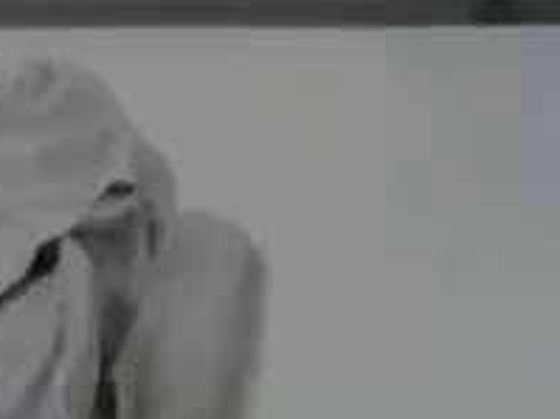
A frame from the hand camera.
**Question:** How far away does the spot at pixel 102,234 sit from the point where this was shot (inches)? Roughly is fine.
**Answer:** around 14 in

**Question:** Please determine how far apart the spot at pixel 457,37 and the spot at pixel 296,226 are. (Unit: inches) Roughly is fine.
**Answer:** around 13 in

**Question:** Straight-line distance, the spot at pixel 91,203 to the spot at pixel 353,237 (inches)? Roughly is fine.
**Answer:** around 4 in

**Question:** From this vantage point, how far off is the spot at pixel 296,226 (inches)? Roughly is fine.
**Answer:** around 16 in

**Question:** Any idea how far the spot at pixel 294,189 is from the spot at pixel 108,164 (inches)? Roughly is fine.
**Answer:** around 3 in

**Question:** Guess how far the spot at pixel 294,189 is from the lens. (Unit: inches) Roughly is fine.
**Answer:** around 17 in

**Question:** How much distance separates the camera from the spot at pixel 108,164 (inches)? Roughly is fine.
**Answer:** around 16 in

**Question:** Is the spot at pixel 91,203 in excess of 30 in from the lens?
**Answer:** no

